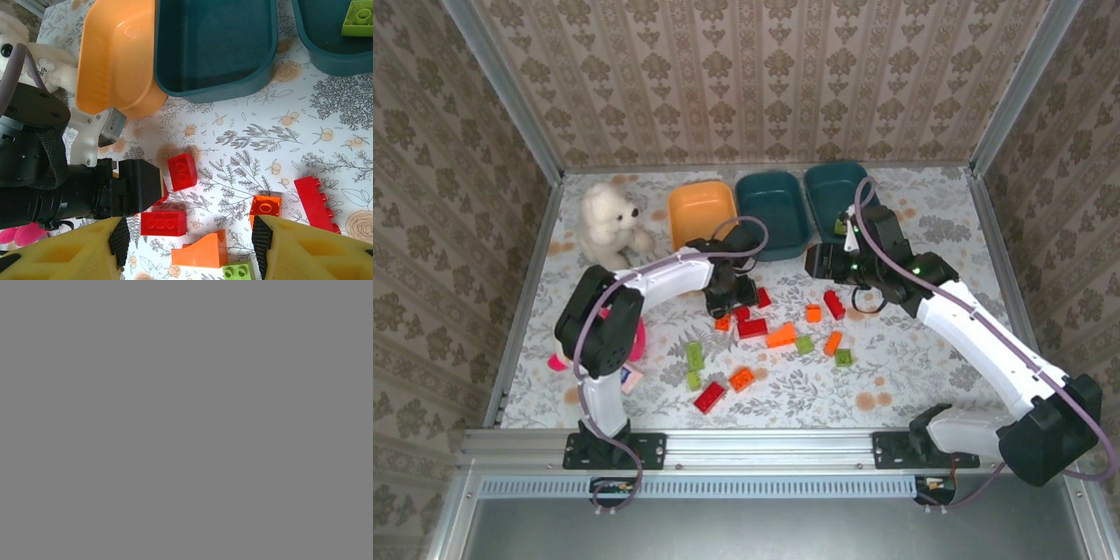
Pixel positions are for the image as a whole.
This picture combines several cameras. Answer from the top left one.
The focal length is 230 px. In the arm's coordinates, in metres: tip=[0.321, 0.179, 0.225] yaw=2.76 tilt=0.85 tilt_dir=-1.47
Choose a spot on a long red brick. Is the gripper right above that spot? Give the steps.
Long red brick: at (317, 204)
Going straight down, the gripper lands at: (271, 212)
Gap right in the picture ≈ 0.051 m
Gap up in the picture ≈ 0.007 m
Picture right, in the arm's axes = (cos(yaw), sin(yaw)) = (cos(2.76), sin(2.76)) = (-0.928, 0.372)
Picture up, in the arm's axes = (-sin(yaw), cos(yaw)) = (-0.372, -0.928)
Move = gap right × picture right + gap up × picture up = 0.051 × (-0.928, 0.372) + 0.007 × (-0.372, -0.928) = (-0.050, 0.012) m
Target = tip + move = (0.321, 0.179) + (-0.050, 0.012) = (0.271, 0.191) m
Distance to move = √((-0.050)² + 0.012²) = 0.051 m
Lined up (within 0.02 m)? 0.051 ≥ 0.02, so no
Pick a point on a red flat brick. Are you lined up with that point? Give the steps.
Red flat brick: at (164, 223)
Going straight down, the gripper lands at: (271, 212)
Gap right in the picture ≈ -0.136 m
Gap up in the picture ≈ -0.013 m
Picture right, in the arm's axes = (cos(yaw), sin(yaw)) = (cos(2.76), sin(2.76)) = (-0.928, 0.372)
Picture up, in the arm's axes = (-sin(yaw), cos(yaw)) = (-0.372, -0.928)
Move = gap right × picture right + gap up × picture up = -0.136 × (-0.928, 0.372) + (-0.013) × (-0.372, -0.928) = (0.131, -0.039) m
Target = tip + move = (0.321, 0.179) + (0.131, -0.039) = (0.452, 0.140) m
Distance to move = √(0.131² + (-0.039)²) = 0.137 m
Lined up (within 0.02 m)? 0.137 ≥ 0.02, so no
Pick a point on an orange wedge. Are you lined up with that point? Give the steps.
Orange wedge: at (201, 253)
Going straight down, the gripper lands at: (271, 212)
Gap right in the picture ≈ -0.080 m
Gap up in the picture ≈ -0.046 m
Picture right, in the arm's axes = (cos(yaw), sin(yaw)) = (cos(2.76), sin(2.76)) = (-0.928, 0.372)
Picture up, in the arm's axes = (-sin(yaw), cos(yaw)) = (-0.372, -0.928)
Move = gap right × picture right + gap up × picture up = -0.080 × (-0.928, 0.372) + (-0.046) × (-0.372, -0.928) = (0.091, 0.013) m
Target = tip + move = (0.321, 0.179) + (0.091, 0.013) = (0.412, 0.192) m
Distance to move = √(0.091² + 0.013²) = 0.092 m
Lined up (within 0.02 m)? 0.092 ≥ 0.02, so no
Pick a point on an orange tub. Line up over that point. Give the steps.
Orange tub: at (117, 52)
Going straight down, the gripper lands at: (271, 212)
Gap right in the picture ≈ -0.259 m
Gap up in the picture ≈ 0.309 m
Picture right, in the arm's axes = (cos(yaw), sin(yaw)) = (cos(2.76), sin(2.76)) = (-0.928, 0.372)
Picture up, in the arm's axes = (-sin(yaw), cos(yaw)) = (-0.372, -0.928)
Move = gap right × picture right + gap up × picture up = -0.259 × (-0.928, 0.372) + 0.309 × (-0.372, -0.928) = (0.125, -0.383) m
Target = tip + move = (0.321, 0.179) + (0.125, -0.383) = (0.446, -0.204) m
Distance to move = √(0.125² + (-0.383)²) = 0.403 m
Already lined up (within 0.02 m)? 0.403 ≥ 0.02, so no
